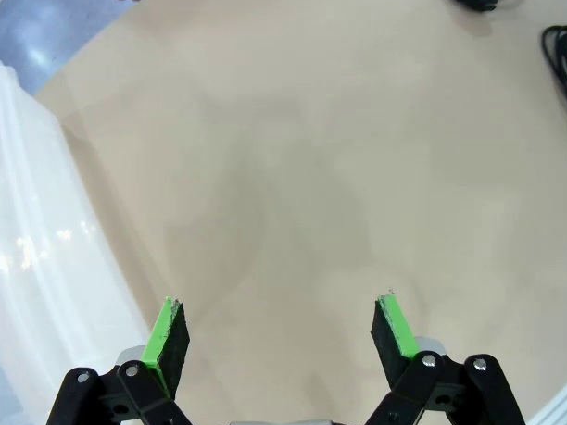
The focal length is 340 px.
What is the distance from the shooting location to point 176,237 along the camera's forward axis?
10.57 inches

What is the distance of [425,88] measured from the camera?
259 millimetres

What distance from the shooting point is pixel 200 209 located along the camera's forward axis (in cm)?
26.9

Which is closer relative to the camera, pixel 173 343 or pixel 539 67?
pixel 173 343

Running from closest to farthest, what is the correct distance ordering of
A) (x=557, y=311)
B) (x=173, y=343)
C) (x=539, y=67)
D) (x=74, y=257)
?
(x=173, y=343)
(x=74, y=257)
(x=557, y=311)
(x=539, y=67)

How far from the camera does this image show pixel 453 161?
249mm

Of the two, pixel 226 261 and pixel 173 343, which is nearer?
pixel 173 343

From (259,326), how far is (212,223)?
90 millimetres

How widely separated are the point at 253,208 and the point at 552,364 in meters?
0.312

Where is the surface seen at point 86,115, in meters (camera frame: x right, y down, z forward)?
(-0.202, -0.101, 0.296)

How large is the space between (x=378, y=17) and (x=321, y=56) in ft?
0.240

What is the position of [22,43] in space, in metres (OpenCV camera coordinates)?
(-1.679, -1.106, 1.500)

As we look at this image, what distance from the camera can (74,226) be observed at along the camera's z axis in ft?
0.717

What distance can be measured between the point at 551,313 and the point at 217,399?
0.999 feet

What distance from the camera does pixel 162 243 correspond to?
26.9cm

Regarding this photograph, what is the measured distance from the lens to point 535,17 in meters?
0.253

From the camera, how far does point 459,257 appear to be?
24.0 centimetres

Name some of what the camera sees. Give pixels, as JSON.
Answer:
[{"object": "clear plastic bin", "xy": [27, 268]}]
